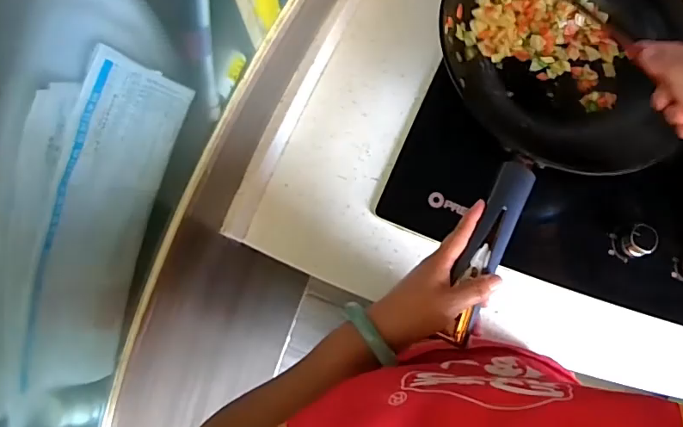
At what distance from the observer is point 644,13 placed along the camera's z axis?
539mm

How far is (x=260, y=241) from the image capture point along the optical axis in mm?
668

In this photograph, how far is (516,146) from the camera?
505 millimetres

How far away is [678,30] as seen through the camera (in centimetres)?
50.5

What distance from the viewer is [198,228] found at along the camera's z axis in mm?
548
